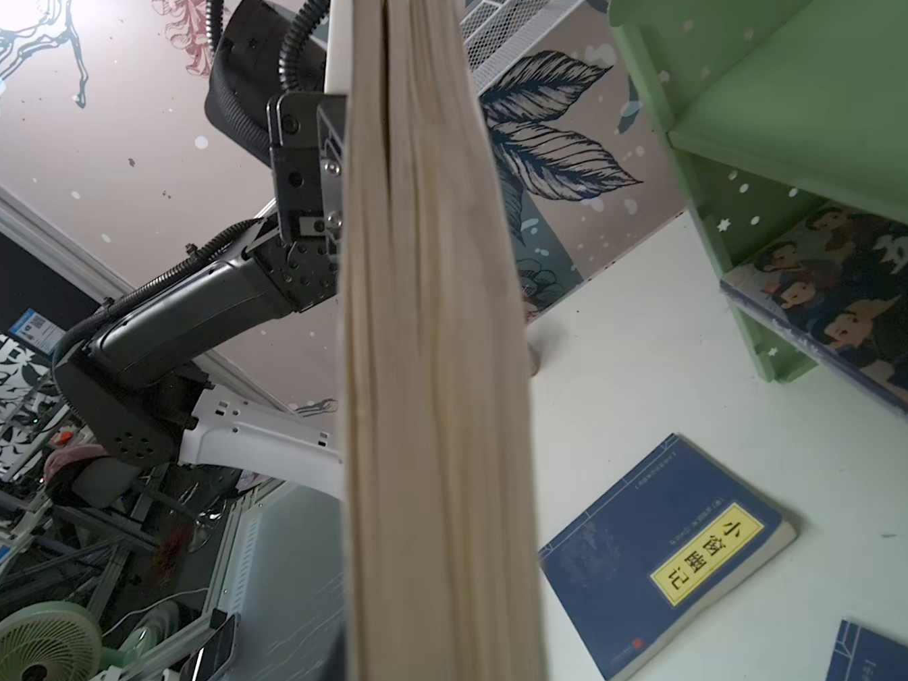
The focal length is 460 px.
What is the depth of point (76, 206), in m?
0.64
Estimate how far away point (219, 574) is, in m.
0.88
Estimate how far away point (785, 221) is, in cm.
34.9
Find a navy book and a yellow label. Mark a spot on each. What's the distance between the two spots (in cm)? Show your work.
Navy book: pixel (678, 532), depth ≈ 39.8 cm
Yellow label: pixel (736, 526), depth ≈ 36.9 cm
Gap in the image plane ≈ 3.5 cm
Depth gap = 39.8 - 36.9 = 2.9 cm
Straight-line distance = √(gap in the image plane² + depth gap²) = √(3.5² + 2.9²) = 4.5 cm
